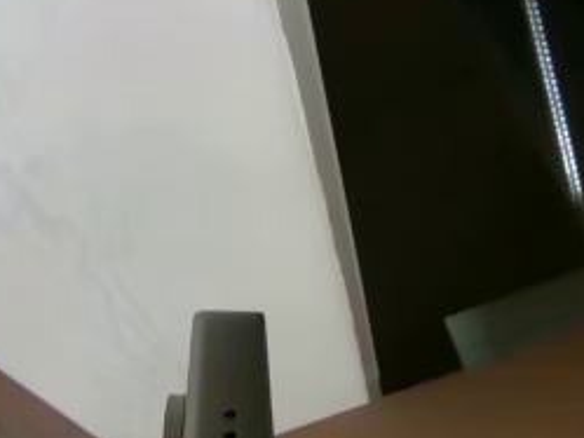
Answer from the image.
Input: Depth reading at point column 444, row 200 in centimetres? Round it.
Output: Approx. 95 centimeters.
Input: How much deeper does point column 338, row 375 sit in the image than point column 336, row 62 in centimetres? Round it.
Output: Approx. 35 centimeters.
Input: Estimate the distance from the camera to point column 294, row 284. In centimetres, please. Round it.
Output: Approx. 80 centimeters.
Input: Length of the straight line joining point column 336, row 62 and point column 294, row 284 in centimetres? Round it.
Output: Approx. 24 centimeters.
